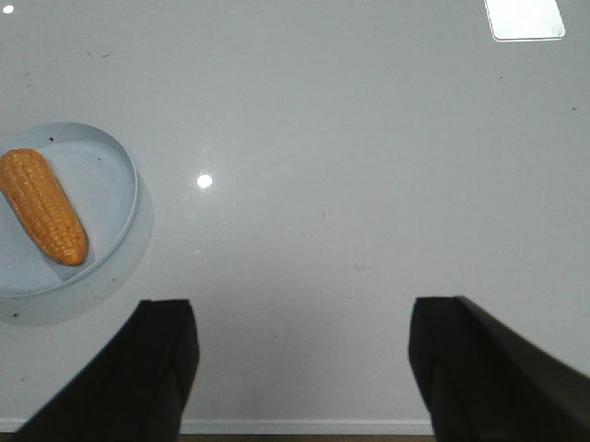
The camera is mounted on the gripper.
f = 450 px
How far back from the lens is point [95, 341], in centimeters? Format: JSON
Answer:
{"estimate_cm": 38.8}
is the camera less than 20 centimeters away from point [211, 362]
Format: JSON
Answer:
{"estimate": false}
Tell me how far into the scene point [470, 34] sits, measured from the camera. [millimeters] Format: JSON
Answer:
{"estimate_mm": 518}
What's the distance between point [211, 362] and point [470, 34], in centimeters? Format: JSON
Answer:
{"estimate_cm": 44.4}
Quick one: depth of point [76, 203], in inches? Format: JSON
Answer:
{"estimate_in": 17.6}
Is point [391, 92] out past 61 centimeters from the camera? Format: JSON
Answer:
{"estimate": false}
